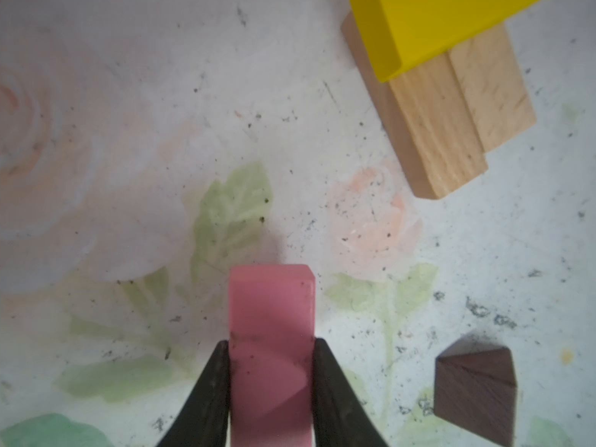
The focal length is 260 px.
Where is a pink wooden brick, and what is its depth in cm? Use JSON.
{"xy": [270, 290], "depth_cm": 8.3}
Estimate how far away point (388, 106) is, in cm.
10.0
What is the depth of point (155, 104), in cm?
9.9
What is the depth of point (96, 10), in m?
0.094
